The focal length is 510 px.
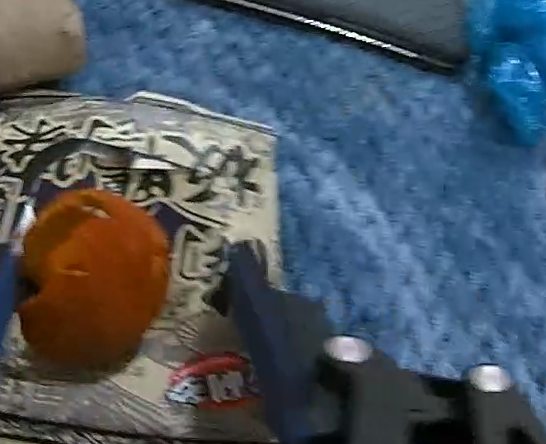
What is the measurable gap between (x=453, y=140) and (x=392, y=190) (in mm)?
43

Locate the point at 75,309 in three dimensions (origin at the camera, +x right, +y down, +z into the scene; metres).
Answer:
(-0.040, 0.020, 0.100)

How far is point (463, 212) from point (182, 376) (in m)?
0.113

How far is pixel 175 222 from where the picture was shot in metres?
0.134

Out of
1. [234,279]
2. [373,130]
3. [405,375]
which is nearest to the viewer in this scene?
[405,375]

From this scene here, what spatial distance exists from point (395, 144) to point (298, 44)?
6.1 centimetres

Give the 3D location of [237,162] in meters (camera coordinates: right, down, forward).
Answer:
(-0.011, -0.018, 0.152)

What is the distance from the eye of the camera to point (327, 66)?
203 millimetres

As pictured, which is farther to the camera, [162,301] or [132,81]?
[132,81]

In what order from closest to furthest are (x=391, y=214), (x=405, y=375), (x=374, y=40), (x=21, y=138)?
(x=405, y=375) < (x=21, y=138) < (x=391, y=214) < (x=374, y=40)

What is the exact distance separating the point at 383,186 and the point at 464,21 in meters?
0.115

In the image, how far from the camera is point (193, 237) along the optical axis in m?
0.134

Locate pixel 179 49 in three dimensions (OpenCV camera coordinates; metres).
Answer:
(-0.036, -0.068, 0.190)

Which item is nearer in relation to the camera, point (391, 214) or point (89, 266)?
point (89, 266)

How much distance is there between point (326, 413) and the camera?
0.076m

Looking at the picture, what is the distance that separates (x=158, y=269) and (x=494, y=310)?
0.363ft

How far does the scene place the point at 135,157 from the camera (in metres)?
0.141

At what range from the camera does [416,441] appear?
78 mm

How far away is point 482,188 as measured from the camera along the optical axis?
0.185 meters

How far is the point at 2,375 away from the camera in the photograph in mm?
104

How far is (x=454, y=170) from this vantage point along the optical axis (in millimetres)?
187

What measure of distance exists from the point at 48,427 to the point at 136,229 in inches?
2.00
